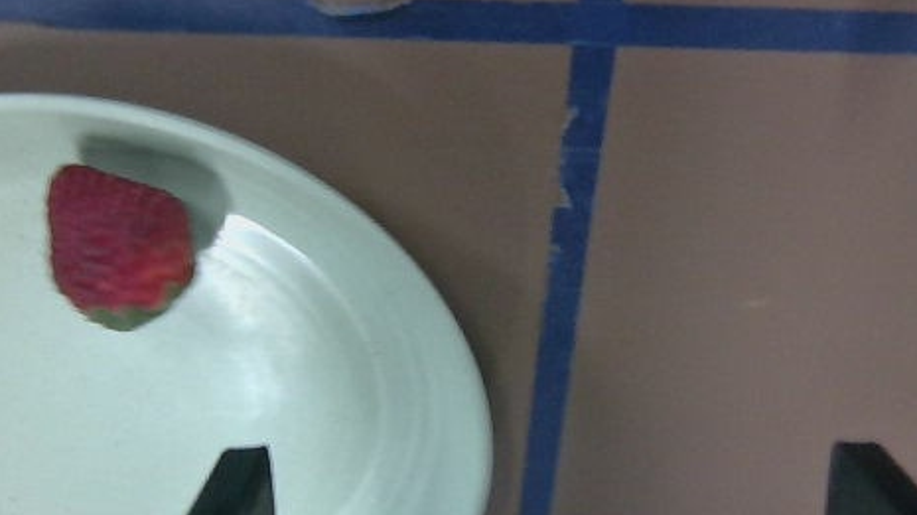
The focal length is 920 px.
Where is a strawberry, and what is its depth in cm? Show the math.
Location: (121, 247)
Edges: (50, 231), (193, 276)
Size in the image = √((193 − 50)² + (276 − 231)²) = 150 px
Real size ≈ 3.1 cm
Distance = focal length × real size / size in the image = 920 × 3.1 / 150 = 19.0 cm
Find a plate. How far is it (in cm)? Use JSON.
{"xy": [24, 444], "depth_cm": 25.4}
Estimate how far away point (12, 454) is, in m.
0.256
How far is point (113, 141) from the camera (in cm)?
20.0
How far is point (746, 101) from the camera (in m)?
0.212
